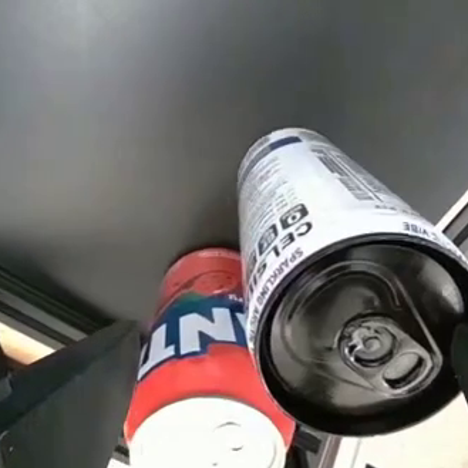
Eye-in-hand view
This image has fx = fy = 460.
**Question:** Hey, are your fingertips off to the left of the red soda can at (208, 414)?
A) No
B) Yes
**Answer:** A) No

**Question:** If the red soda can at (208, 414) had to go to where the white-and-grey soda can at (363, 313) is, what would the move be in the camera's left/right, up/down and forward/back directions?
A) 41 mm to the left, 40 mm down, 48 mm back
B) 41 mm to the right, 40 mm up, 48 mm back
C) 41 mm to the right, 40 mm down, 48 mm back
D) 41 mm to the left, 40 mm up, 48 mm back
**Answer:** B) 41 mm to the right, 40 mm up, 48 mm back

